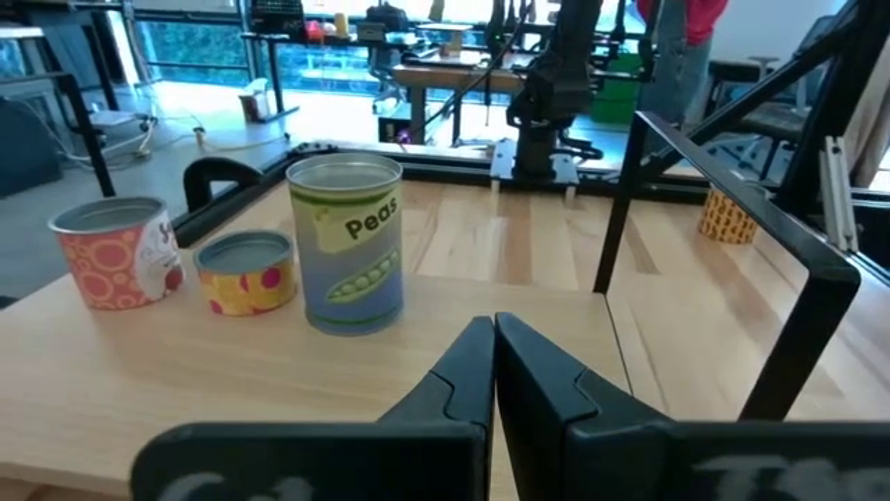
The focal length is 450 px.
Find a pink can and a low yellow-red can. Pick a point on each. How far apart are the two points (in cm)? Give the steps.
Pink can: at (118, 251), depth ≈ 28.1 cm
Low yellow-red can: at (246, 272), depth ≈ 29.0 cm
Gap across the image ≈ 7.9 cm
Depth gap = 29.0 - 28.1 = 0.9 cm
Distance = sqrt(gap across the image^2 + depth gap^2) = sqrt(7.9^2 + 0.9^2) = 8.0 cm
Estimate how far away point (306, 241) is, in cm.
26.6
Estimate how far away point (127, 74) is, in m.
3.592
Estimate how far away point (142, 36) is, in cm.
378.1
